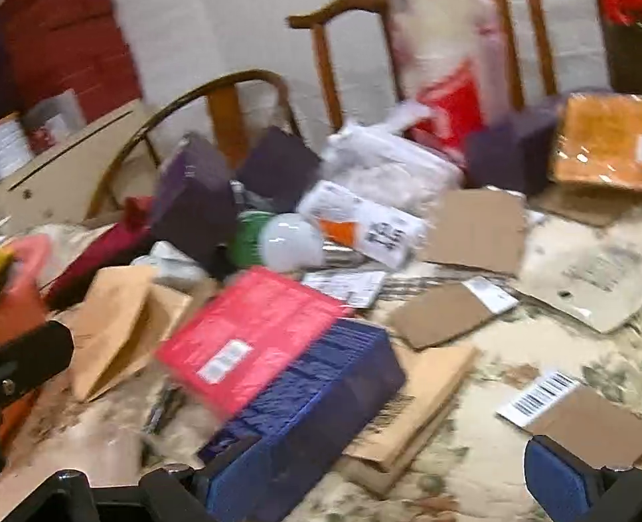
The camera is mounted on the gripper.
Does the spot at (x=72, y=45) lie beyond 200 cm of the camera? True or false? False
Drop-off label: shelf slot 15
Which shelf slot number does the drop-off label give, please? Slot 15.
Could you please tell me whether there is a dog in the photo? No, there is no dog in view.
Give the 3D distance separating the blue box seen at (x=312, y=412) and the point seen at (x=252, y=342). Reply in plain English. Just about 6.9 cm.
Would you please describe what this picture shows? It shows a cluttered surface with a floral cover, piled with boxes, brown paper packages and plastic bags, with wooden chair backs behind it and black gripper parts at the edges.
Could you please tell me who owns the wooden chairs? I can't tell from the photo.
